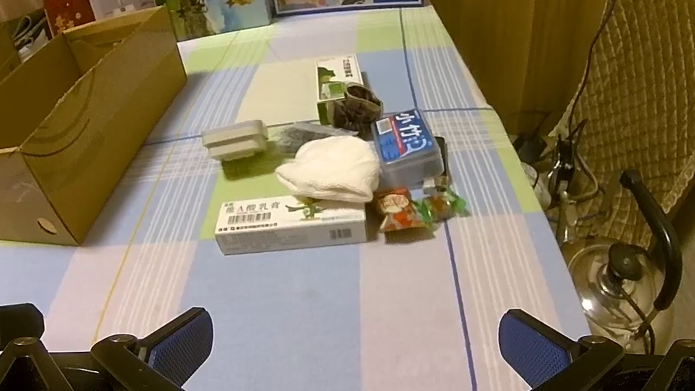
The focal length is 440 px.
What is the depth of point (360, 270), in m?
0.347
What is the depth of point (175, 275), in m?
0.357
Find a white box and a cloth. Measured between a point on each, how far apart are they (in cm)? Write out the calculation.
White box: pixel (277, 223), depth ~ 35.6 cm
Cloth: pixel (339, 168), depth ~ 36.6 cm
Gap across the image ~ 6.8 cm
Depth gap = 36.6 - 35.6 = 1.0 cm
Straight-line distance = sqrt(gap across the image**2 + depth gap**2) = sqrt(6.8**2 + 1.0**2) = 6.9 cm
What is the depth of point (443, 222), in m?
0.376
